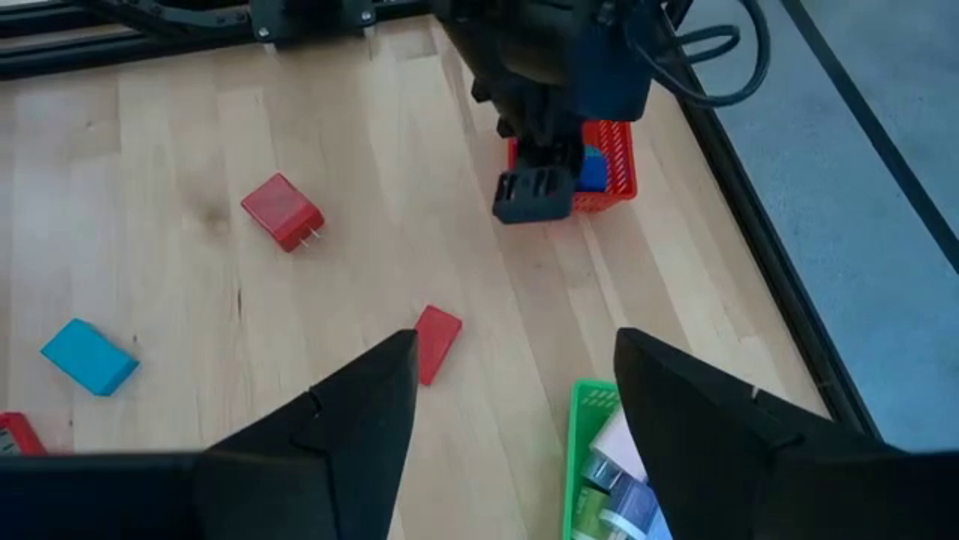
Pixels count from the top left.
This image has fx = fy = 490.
**Question:** If you stood in front of the camera looking at it, would the pale blue block at (95,362) be on your left?
**Answer:** no

**Question:** If the centre marker had to be moved to sit on the pale blue block at (95,362), should the marker go left or right?
**Answer:** left

